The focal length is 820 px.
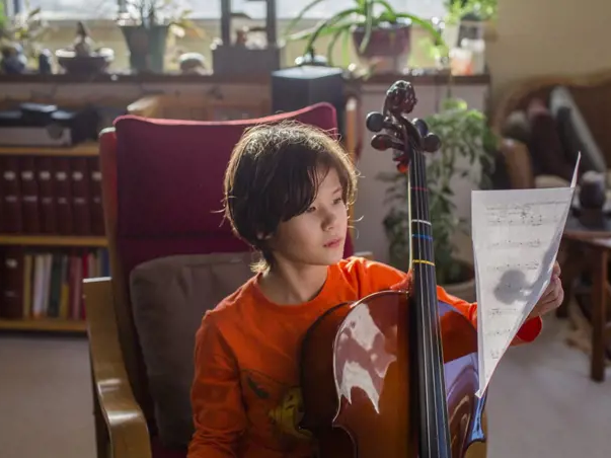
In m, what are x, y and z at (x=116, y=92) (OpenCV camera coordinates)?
(-0.73, -0.52, 3.15)

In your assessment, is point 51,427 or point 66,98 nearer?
point 51,427

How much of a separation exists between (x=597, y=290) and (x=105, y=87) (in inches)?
75.4

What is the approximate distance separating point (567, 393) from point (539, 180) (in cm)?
93

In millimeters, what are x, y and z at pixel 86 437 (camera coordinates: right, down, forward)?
(-618, 588, 2320)

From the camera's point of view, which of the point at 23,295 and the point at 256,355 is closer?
the point at 256,355

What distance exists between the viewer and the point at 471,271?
2940 millimetres

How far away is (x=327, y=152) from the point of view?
116 centimetres

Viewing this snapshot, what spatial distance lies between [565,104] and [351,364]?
2437mm

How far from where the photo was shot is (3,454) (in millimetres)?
2234

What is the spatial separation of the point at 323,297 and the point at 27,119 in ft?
6.16

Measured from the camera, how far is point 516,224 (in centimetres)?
93

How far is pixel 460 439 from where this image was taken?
1166 millimetres

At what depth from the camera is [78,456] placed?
222 cm

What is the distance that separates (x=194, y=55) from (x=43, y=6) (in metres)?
0.91

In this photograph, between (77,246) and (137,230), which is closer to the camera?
(137,230)

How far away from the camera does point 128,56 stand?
3.46m

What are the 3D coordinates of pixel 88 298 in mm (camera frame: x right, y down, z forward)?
(-421, 135, 1592)

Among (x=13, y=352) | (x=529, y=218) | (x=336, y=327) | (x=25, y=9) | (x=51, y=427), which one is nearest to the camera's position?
(x=529, y=218)

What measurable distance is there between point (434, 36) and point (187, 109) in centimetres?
100

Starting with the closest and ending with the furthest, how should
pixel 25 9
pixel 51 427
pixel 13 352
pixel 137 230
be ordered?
pixel 137 230 < pixel 51 427 < pixel 13 352 < pixel 25 9

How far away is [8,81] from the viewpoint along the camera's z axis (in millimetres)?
3148

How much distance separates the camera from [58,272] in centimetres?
293
